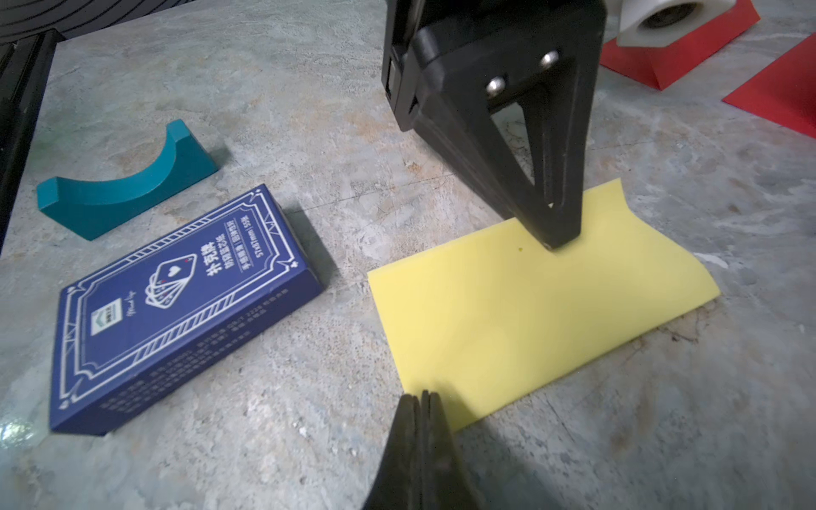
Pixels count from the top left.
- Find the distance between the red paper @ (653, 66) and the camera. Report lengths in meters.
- It's about 0.178 m away.
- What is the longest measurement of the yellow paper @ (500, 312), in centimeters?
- Around 12.2 cm long.
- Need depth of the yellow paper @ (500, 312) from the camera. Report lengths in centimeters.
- Close to 11.1 cm.
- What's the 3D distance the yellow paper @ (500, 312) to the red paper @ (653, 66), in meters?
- It comes to 0.187 m.
